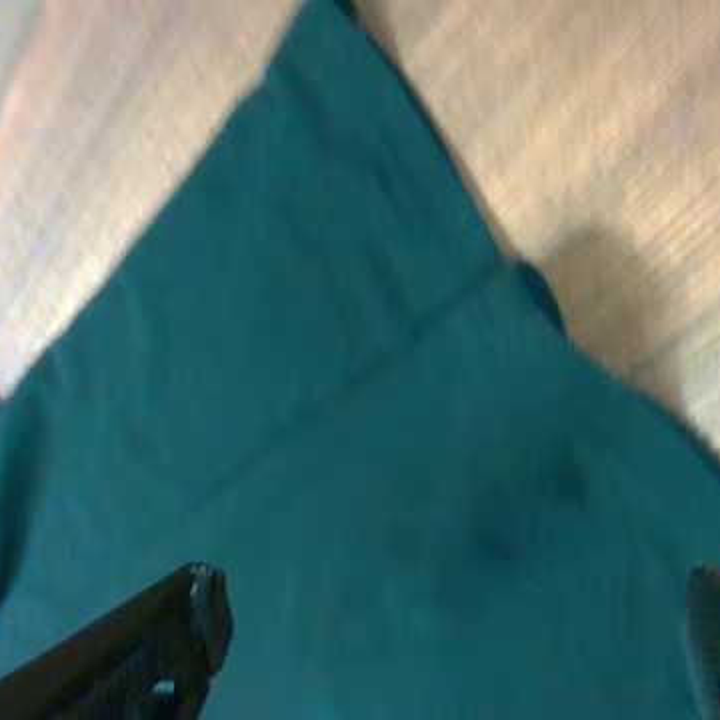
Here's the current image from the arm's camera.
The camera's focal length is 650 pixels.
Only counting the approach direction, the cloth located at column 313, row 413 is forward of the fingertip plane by 163 millimetres.
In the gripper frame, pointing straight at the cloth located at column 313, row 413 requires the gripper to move down.
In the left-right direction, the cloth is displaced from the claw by 60 millimetres left.
